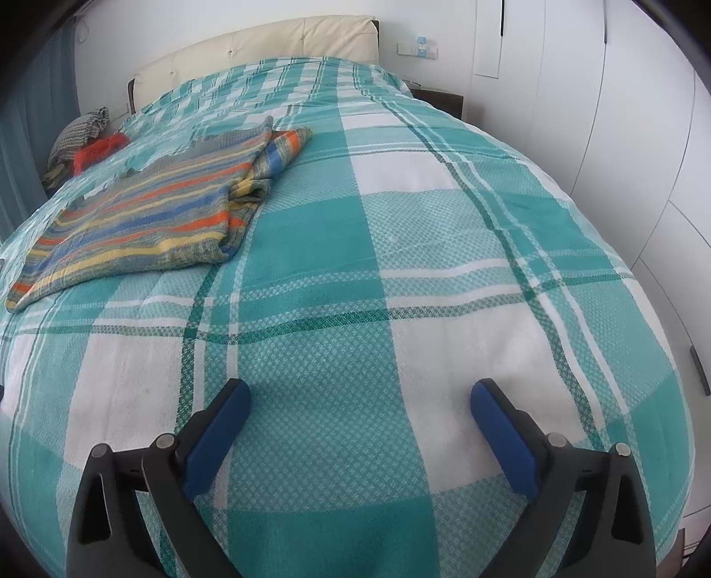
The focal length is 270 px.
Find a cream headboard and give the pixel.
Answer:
(266,49)

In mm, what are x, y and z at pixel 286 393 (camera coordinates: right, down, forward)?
(-26, 31, 91)

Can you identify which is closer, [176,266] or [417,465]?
[417,465]

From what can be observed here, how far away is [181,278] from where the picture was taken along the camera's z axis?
130mm

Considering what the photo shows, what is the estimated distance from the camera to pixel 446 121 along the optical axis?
309mm

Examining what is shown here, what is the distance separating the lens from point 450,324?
4.24 inches

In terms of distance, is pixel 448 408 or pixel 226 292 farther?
pixel 226 292

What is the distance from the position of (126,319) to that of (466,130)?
394 mm

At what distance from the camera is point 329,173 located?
201mm

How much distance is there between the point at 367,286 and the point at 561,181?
115.4cm

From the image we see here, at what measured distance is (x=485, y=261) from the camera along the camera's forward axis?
13.0 cm

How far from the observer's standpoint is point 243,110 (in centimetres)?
65.9

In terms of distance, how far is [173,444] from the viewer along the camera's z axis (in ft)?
0.187

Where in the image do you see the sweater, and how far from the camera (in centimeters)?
(141,218), 18.0 centimeters

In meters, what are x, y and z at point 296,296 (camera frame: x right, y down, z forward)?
(-0.028, -0.004, 0.120)

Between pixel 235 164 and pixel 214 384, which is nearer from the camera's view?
pixel 214 384

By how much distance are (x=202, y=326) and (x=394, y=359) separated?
0.279ft

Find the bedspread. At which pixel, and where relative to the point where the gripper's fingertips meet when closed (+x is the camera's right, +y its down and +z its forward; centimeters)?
(400, 276), offset (1.8, -4.9, -0.3)

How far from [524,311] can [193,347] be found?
148 mm

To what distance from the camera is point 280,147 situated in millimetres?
228
